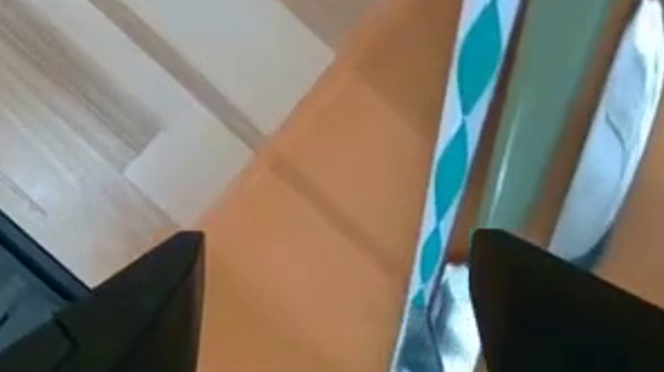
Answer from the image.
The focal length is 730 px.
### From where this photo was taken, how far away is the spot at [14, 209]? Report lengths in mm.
268 millimetres, roughly.

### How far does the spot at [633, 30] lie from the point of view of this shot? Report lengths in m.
It's about 0.187 metres away.

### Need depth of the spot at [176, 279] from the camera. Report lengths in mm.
Its depth is about 84 millimetres.

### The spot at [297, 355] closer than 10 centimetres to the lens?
No.

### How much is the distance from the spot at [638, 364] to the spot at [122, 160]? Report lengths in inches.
Around 8.0 inches, point to point.

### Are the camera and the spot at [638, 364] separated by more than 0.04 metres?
Yes.

